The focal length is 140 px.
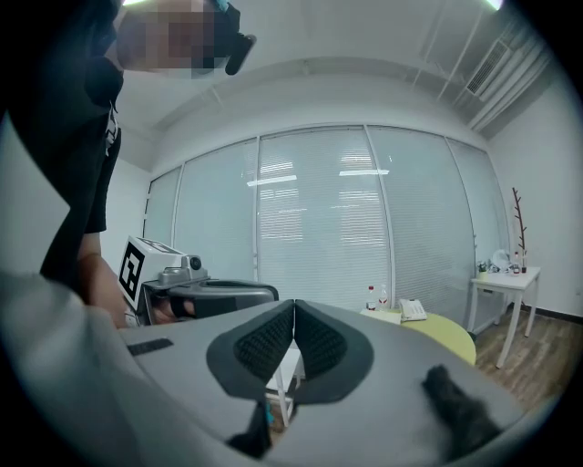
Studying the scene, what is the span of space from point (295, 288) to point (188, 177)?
5.908ft

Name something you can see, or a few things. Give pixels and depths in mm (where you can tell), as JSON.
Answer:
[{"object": "white side table", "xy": [506, 290]}, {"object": "box", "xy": [411, 310], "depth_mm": 681}]

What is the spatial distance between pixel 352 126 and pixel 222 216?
1602mm

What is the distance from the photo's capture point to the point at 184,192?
4.586 feet

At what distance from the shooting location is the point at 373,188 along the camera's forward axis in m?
1.049

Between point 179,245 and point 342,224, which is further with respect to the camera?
point 179,245

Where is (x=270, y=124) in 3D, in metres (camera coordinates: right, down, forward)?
(-0.252, -1.187, 1.276)

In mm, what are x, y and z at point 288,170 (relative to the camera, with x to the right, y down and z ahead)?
(-43, -571, 1195)

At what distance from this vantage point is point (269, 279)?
1119 millimetres

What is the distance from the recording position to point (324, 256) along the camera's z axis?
1.071 m

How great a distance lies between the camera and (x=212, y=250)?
1.237 meters

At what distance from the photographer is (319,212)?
3.646ft

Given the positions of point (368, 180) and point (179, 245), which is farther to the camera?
point (179, 245)

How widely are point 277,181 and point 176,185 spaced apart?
1431 millimetres

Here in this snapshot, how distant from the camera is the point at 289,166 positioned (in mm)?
1197

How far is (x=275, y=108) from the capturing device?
1.297 meters

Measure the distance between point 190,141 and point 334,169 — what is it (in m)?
2.013
